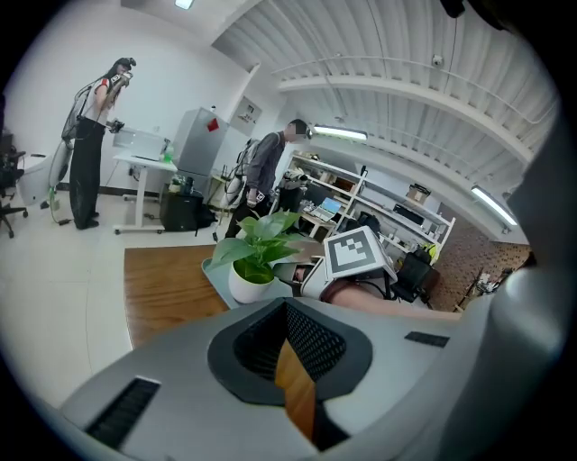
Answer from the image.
Query: From this vantage point, how far off is pixel (398, 171)? Use centimeters.
Result: approximately 250.2 cm
Query: Can you tell me which is farther away, pixel (223, 303) or pixel (208, 115)?
Result: pixel (208, 115)
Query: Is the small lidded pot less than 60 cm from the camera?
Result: I don't see the small lidded pot anywhere in the frame.
